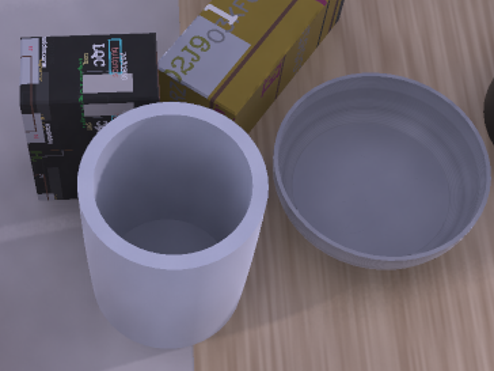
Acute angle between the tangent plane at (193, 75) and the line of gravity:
90°
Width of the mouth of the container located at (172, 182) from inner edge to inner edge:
5.1 cm
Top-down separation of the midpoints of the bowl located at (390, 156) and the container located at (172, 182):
8.8 cm
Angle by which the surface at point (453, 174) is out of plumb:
39°
